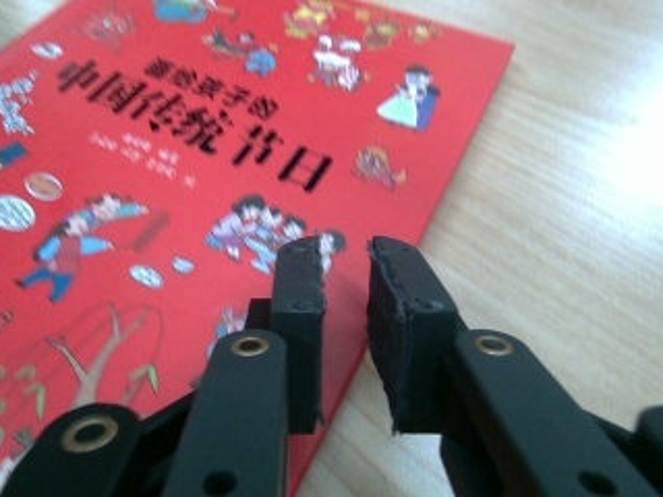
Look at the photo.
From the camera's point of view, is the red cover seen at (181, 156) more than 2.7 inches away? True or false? true
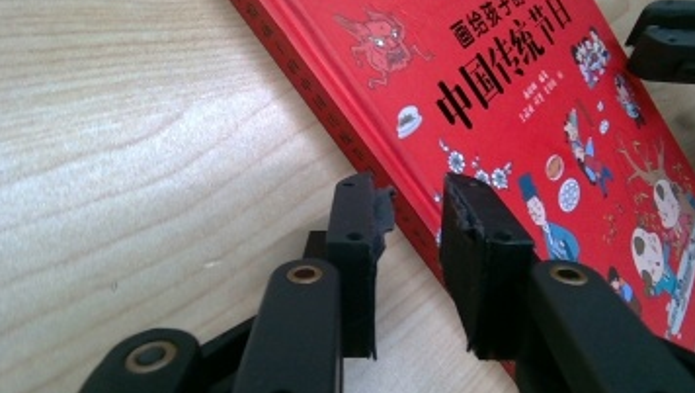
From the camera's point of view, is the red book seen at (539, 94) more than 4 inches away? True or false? true
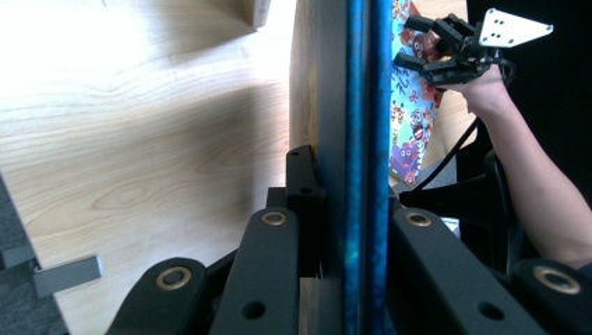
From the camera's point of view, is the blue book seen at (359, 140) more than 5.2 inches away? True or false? false
